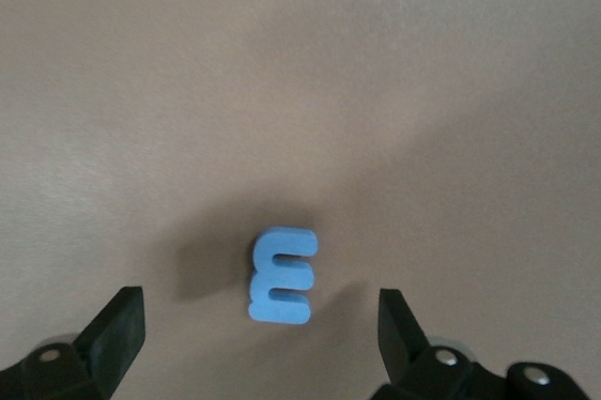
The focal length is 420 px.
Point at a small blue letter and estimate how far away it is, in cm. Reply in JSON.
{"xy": [275, 306], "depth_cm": 16.1}
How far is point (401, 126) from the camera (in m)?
0.159
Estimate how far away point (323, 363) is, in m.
0.171
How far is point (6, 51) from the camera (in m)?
0.156
